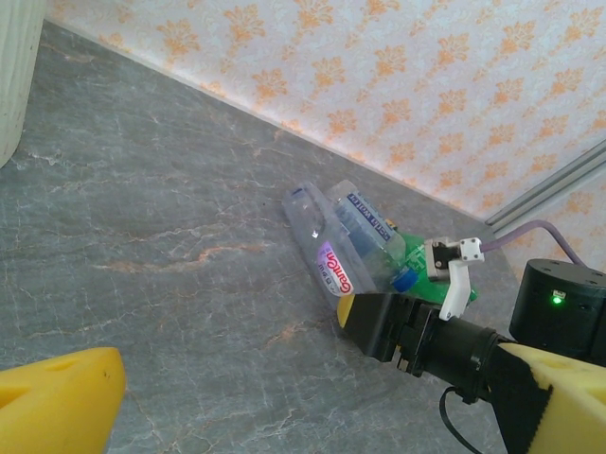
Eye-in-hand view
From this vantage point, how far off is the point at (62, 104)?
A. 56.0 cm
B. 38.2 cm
B. 38.2 cm
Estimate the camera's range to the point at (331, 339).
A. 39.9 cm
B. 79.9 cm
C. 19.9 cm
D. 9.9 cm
A. 39.9 cm
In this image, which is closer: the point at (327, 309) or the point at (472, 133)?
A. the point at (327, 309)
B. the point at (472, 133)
A. the point at (327, 309)
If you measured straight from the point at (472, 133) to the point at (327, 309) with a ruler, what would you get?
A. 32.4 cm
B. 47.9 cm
B. 47.9 cm
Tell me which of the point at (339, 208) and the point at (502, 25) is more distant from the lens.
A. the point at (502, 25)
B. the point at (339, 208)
A. the point at (502, 25)
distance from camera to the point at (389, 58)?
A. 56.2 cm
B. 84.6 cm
A. 56.2 cm
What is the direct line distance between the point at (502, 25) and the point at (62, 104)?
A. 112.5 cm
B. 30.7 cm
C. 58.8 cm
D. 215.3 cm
C. 58.8 cm
